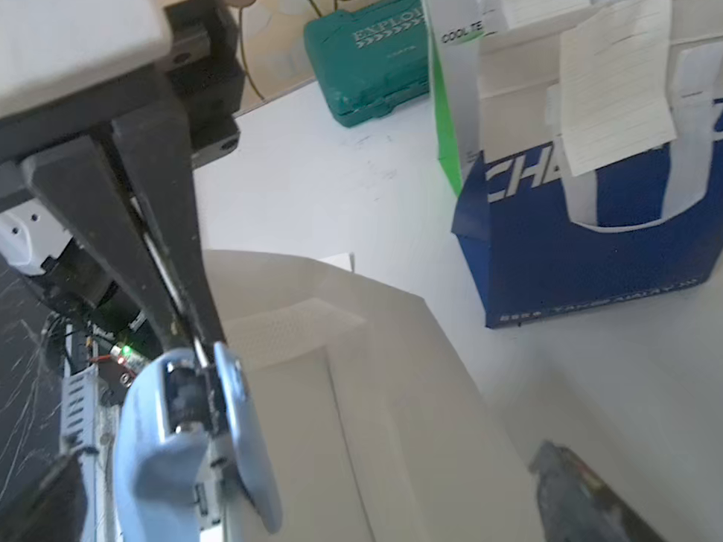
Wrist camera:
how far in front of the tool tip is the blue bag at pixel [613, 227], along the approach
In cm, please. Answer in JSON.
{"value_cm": 27.5}

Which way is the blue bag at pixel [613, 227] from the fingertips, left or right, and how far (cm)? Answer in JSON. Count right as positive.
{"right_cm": 23.6}

